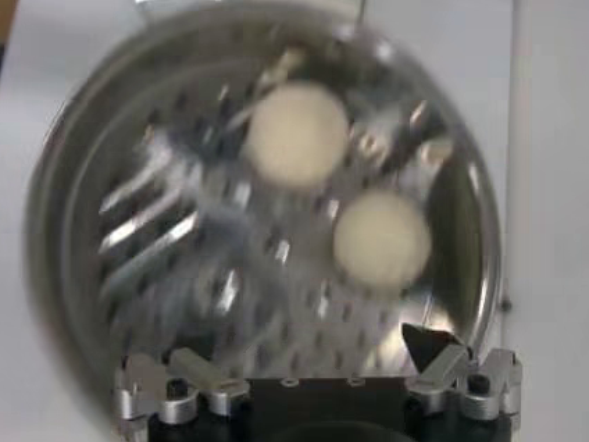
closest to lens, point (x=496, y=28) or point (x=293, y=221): point (x=293, y=221)
